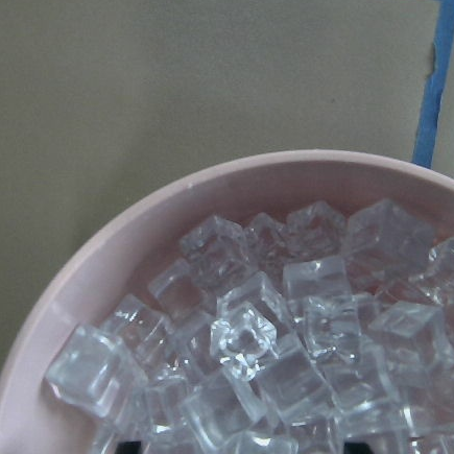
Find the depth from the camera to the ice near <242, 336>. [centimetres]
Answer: 17.9
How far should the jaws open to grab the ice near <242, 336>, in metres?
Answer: 0.023
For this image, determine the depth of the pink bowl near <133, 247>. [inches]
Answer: 6.7
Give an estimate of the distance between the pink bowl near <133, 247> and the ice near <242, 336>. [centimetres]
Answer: 5.3
